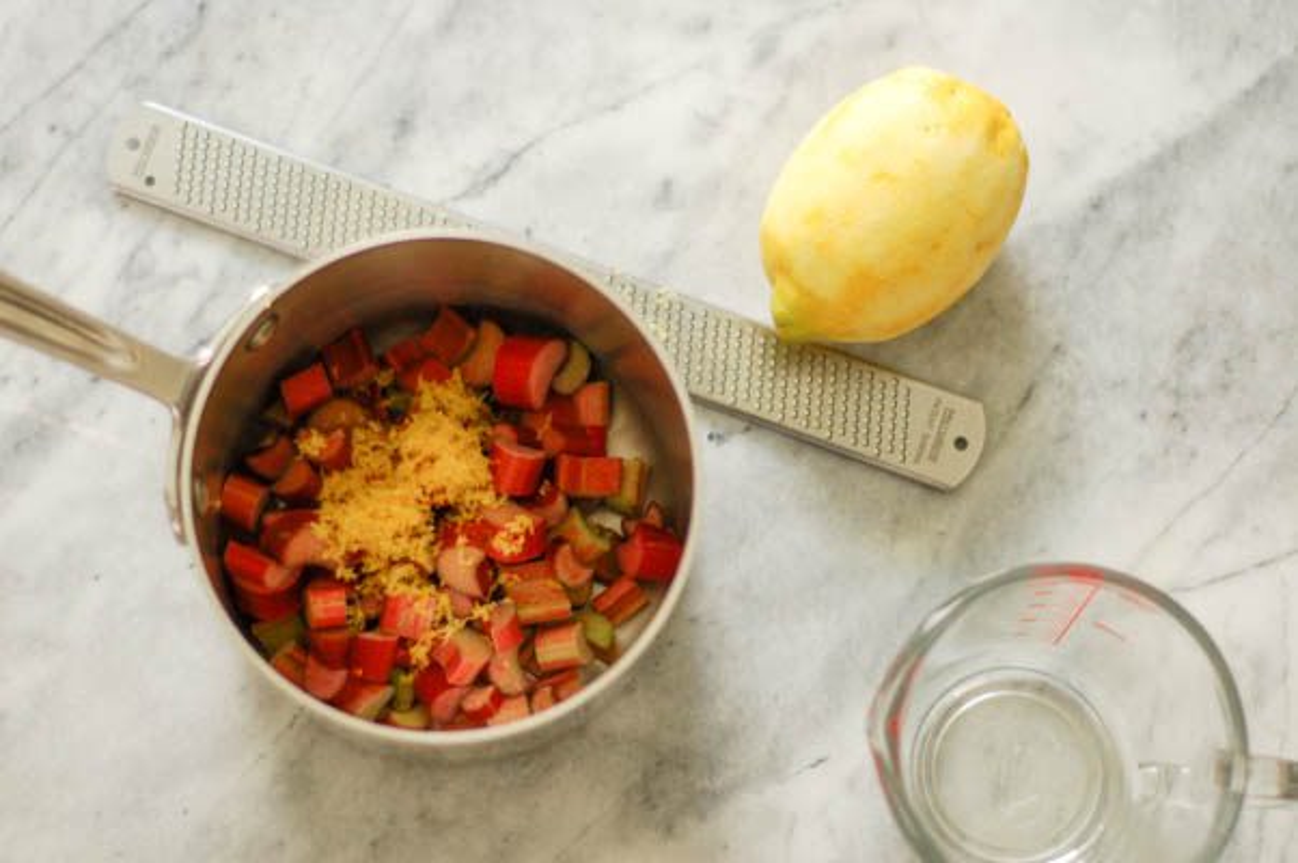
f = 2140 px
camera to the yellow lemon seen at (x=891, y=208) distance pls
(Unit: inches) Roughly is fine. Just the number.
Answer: 26
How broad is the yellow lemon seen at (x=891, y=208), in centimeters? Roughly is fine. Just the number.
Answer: 7
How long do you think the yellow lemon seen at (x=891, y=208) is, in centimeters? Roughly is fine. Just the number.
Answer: 10
